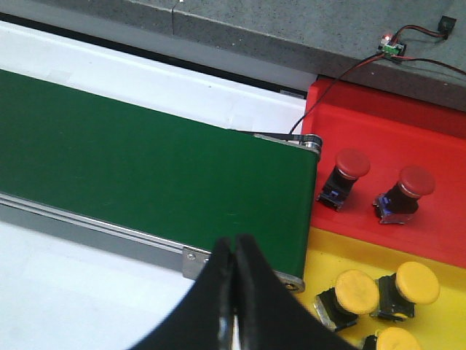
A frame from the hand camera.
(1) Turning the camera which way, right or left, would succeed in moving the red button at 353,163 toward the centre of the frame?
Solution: Right.
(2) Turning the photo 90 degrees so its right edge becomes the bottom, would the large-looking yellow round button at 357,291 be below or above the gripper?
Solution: Below.
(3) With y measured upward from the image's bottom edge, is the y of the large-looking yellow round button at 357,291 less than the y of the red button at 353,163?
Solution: Yes.
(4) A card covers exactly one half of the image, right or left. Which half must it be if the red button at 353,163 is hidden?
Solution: Right.
